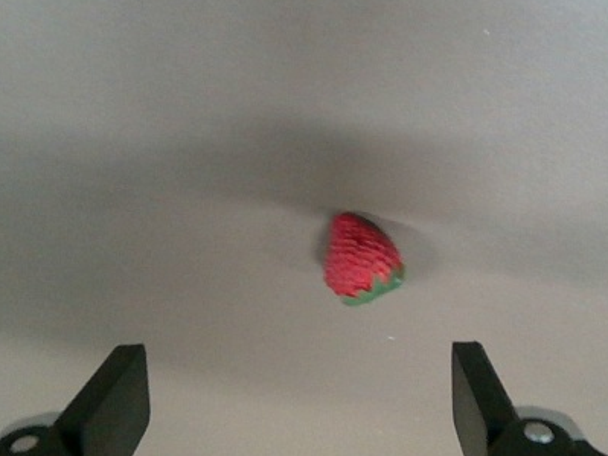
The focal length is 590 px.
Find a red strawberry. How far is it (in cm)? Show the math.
Pixel: (363, 264)
Opposite edges: (336, 215), (376, 296)
Span in pixels = √((376 - 336)² + (296 - 215)²) = 90 px
True span ≈ 3.7 cm
Depth = focal length · true span / span in pixels = 590 · 3.7 / 90 = 24.3 cm
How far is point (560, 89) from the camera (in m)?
0.216
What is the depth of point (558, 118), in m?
0.221
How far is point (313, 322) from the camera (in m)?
0.280
